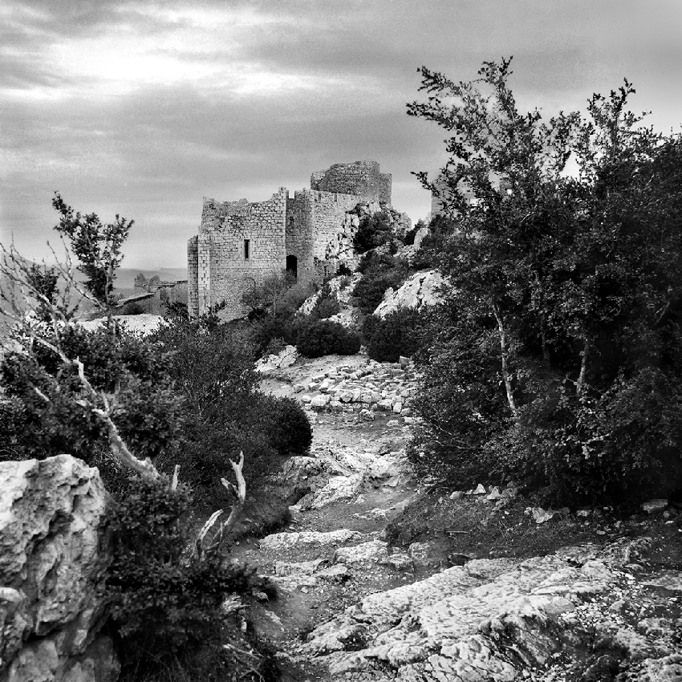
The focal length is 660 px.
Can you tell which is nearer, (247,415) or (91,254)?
(91,254)

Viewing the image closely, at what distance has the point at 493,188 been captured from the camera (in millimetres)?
10852

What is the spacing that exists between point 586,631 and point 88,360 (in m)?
6.53

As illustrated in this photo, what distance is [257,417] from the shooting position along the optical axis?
568 inches

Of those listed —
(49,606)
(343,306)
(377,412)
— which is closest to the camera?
(49,606)

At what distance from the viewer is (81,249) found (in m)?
8.95

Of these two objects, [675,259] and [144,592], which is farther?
[675,259]

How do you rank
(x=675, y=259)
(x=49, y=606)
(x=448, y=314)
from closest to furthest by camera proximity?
(x=49, y=606), (x=675, y=259), (x=448, y=314)

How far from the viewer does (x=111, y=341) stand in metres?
8.43

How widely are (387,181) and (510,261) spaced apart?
34731mm

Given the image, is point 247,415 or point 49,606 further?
point 247,415

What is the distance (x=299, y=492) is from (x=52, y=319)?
841 cm

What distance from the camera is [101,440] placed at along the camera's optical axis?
729 cm

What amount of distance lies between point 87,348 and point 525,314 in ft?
21.6

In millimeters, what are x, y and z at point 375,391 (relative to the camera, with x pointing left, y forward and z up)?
(-1159, 21781, -1665)

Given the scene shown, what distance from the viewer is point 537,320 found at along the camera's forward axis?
34.5 feet

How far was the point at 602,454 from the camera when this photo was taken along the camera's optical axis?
346 inches

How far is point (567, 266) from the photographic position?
934 cm

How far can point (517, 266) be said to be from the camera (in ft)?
33.0

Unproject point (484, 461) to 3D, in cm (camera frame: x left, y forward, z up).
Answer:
(-246, 1127, -208)

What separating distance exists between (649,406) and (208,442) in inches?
317

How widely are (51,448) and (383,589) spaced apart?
492 centimetres

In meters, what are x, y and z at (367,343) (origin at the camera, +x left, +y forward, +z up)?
(-1.05, 25.59, -0.08)
